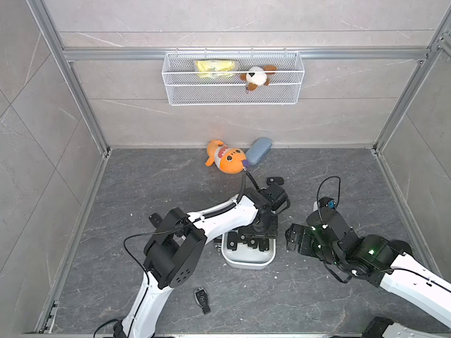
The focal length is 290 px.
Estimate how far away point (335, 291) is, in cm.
85.2
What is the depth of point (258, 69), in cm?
88.0
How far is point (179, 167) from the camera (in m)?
1.168
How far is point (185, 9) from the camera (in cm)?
84.1
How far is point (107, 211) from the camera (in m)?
1.035
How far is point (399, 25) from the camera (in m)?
0.894
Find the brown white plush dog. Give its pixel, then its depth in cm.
(256, 76), 87.2 cm
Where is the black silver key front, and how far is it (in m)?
(201, 295), 0.834 m
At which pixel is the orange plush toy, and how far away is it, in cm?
(231, 160), 107.2 cm
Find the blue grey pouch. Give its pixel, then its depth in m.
(260, 146), 1.201 m
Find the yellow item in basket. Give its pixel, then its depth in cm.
(205, 68), 85.5 cm
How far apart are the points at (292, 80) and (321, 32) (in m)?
0.175
